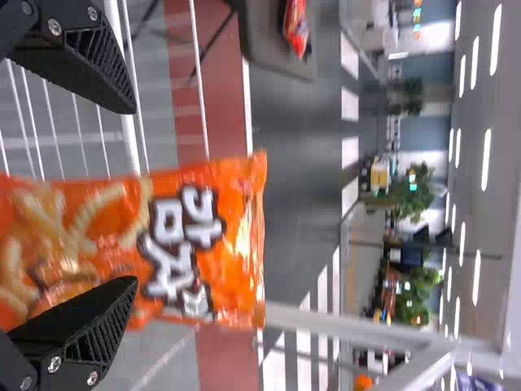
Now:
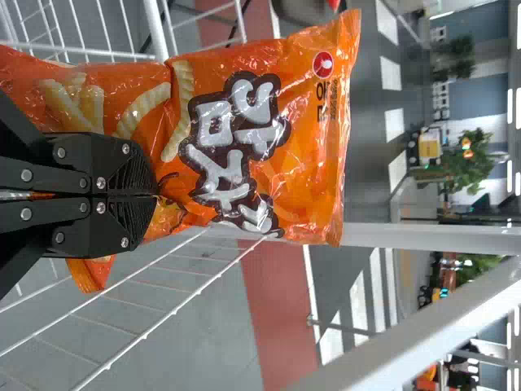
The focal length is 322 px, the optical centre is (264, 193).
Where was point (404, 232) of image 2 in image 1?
[327, 323]
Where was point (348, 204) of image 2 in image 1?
[303, 226]
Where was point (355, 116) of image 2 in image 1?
[316, 141]
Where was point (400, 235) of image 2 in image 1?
[324, 325]
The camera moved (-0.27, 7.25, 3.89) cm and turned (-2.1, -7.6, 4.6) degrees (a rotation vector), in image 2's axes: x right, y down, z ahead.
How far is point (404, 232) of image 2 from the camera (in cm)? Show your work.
Match in image 1: (327, 323)
Lens distortion: small
Without the rotation = (327, 323) rotated by (2.1, 7.6, -4.6) degrees = (382, 307)
Disparity in y = 307 − 232 = 75 px
Pixels from centre = 307 − 193 = 114 px
Depth = (focal length × move down − pixels from centre × move ahead) / disparity = (322 × 7.25 − 114 × 3.89) / 75 = (2334.5 − 443.46) / 75 = 1891.04 / 75 = 25.2 cm
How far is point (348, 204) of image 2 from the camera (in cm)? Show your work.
Match in image 1: (303, 226)
Lens distortion: small
Without the rotation = (303, 226) rotated by (2.1, 7.6, -4.6) degrees = (349, 210)
Disparity in y = 210 − 204 = 6 px, too small to triangulate
Depth ≈ 364.4 cm
